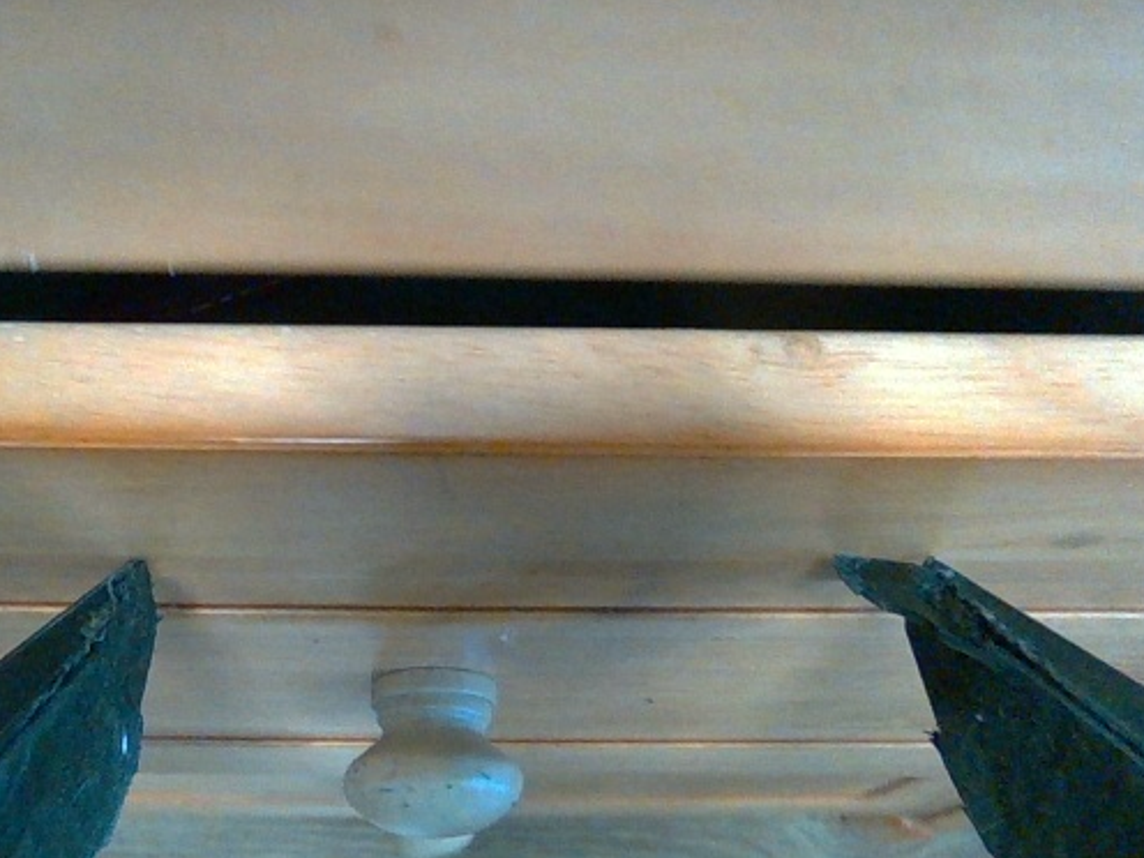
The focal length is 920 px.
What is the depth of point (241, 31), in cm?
6.2
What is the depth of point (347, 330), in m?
0.073
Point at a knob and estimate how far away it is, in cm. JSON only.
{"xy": [432, 757], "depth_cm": 10.6}
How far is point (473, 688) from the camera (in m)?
0.117
